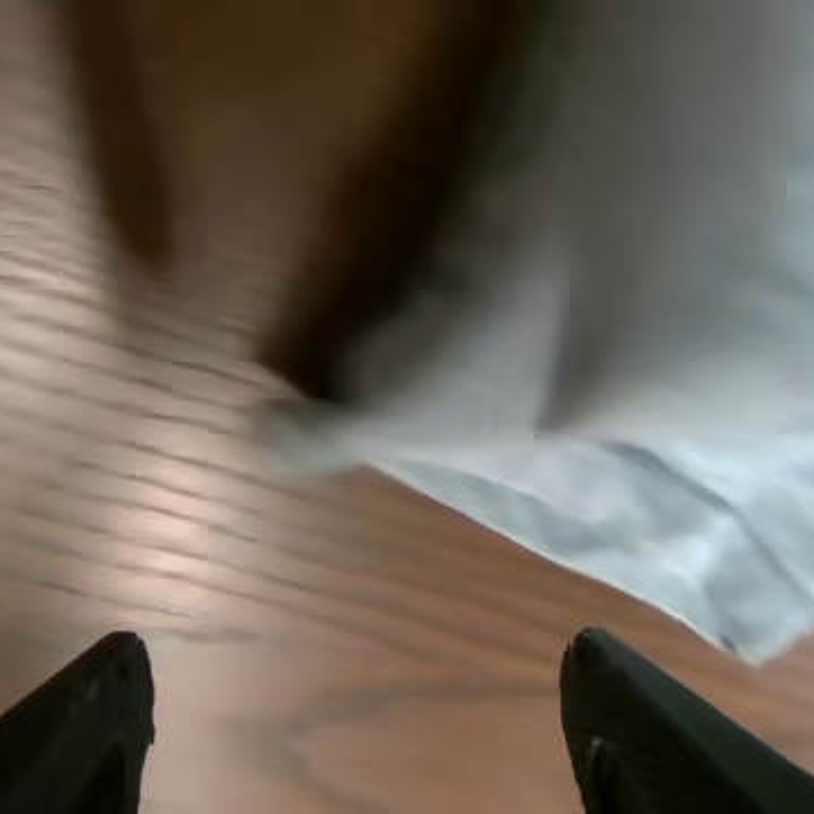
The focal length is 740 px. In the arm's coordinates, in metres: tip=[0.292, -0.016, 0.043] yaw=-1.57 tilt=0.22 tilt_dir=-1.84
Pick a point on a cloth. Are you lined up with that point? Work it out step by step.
Cloth: at (717, 371)
Spot straight below the gripper: (293, 437)
Error right in the picture ~ 0.090 m
Error up in the picture ~ 0.007 m
Picture right, in the arm's axes = (cos(yaw), sin(yaw)) = (cos(-1.57), sin(-1.57)) = (0.001, -1.000)
Picture up, in the arm's axes = (-sin(yaw), cos(yaw)) = (1.000, 0.001)
Move = error right * picture right + error up * picture up = 0.090 * (0.001, -1.000) + 0.007 * (1.000, 0.001) = (0.007, -0.090) m
Goal = tip + move = (0.292, -0.016) + (0.007, -0.090) = (0.299, -0.106) m
Length of the move = sqrt(0.007**2 + (-0.090)**2) = 0.090 m
Lined up (within 0.02 m)? 0.090 >= 0.02, so no
